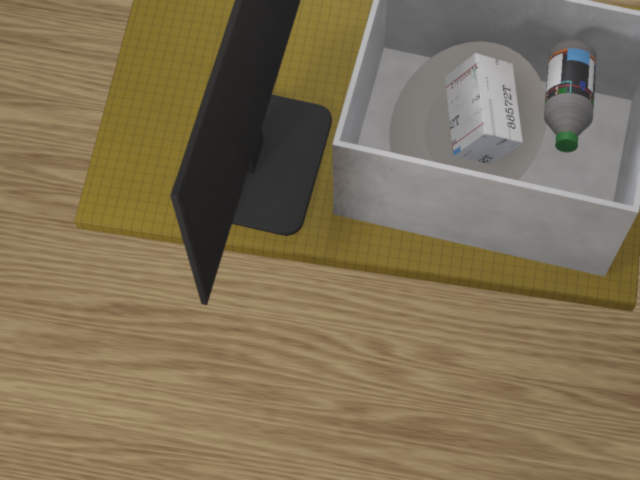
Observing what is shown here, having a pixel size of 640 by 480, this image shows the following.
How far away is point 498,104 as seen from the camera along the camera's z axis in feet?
5.61

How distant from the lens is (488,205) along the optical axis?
1686 mm

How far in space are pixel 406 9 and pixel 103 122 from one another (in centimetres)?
48.6

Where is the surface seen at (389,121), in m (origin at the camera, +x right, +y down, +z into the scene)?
(0.105, -0.179, 1.899)

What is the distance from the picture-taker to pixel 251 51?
5.205 ft

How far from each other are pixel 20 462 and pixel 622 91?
51.93 inches

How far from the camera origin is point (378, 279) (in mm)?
2544

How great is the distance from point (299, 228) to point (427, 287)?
76.0 centimetres

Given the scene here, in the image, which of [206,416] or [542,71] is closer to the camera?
[542,71]

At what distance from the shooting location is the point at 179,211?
55.20 inches

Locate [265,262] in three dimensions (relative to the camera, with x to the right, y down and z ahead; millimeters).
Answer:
(-111, 46, 2562)

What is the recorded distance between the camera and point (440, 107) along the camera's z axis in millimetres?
1839

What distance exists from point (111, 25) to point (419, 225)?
124.6 centimetres

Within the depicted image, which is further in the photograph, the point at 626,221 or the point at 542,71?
the point at 542,71

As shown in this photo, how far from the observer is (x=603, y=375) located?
2.46 m

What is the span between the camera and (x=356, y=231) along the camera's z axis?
1.83m

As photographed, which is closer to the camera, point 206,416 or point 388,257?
point 388,257
